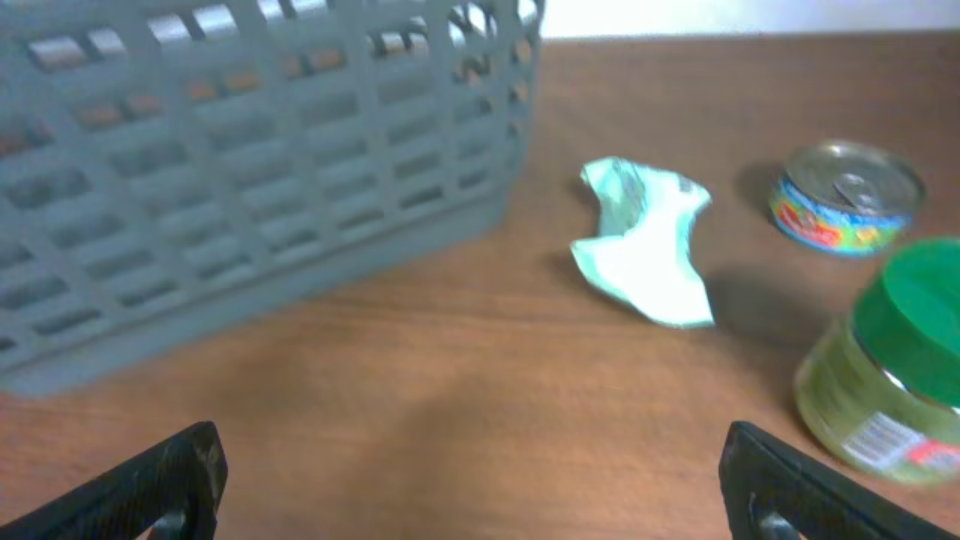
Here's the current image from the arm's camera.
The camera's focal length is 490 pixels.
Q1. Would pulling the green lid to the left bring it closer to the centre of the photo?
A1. Yes.

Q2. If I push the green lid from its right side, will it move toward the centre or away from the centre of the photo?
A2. Toward the centre.

